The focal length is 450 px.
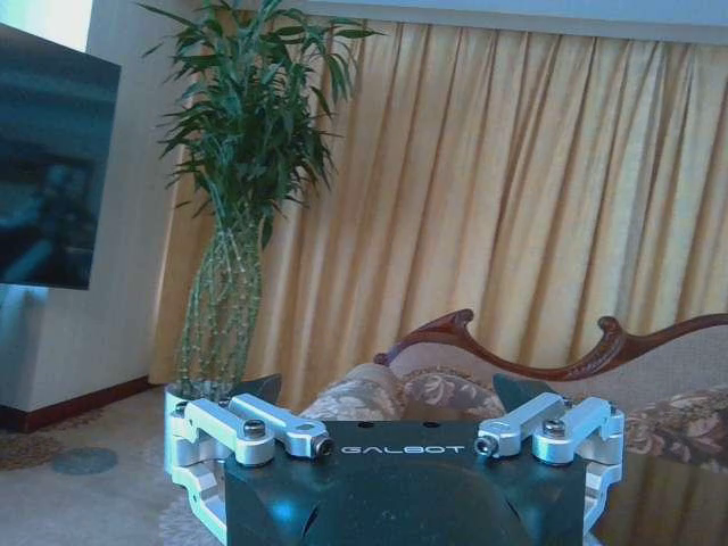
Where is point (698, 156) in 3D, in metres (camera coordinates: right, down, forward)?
(1.648, -0.608, 2.203)

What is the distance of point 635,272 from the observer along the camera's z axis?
7.419 ft

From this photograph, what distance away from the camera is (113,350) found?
2.44m

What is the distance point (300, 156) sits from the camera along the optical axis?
202.7 centimetres

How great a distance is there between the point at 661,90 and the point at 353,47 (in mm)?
1622

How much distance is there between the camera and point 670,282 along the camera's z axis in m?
2.23

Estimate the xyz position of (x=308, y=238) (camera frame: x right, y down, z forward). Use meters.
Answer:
(-0.329, -0.234, 2.580)

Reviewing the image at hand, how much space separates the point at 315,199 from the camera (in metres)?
2.57

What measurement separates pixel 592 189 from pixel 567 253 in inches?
13.60

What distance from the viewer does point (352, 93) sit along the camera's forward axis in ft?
8.28

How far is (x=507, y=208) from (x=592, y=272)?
0.54 meters

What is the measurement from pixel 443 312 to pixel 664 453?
1215mm

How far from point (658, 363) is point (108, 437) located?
2.40 metres

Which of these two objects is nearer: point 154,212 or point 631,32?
point 631,32

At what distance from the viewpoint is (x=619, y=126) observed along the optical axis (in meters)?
2.26

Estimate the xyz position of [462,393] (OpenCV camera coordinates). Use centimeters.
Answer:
(34.8, 41.2, 161.7)

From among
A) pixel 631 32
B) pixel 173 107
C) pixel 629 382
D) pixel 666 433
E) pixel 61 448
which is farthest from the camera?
pixel 173 107

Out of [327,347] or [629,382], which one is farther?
[327,347]

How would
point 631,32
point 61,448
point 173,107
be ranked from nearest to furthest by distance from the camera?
point 61,448, point 631,32, point 173,107

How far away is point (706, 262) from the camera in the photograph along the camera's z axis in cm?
221.8

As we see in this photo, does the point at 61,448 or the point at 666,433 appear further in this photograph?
the point at 61,448

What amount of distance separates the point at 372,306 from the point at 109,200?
1463 millimetres

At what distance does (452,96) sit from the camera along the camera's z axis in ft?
7.97
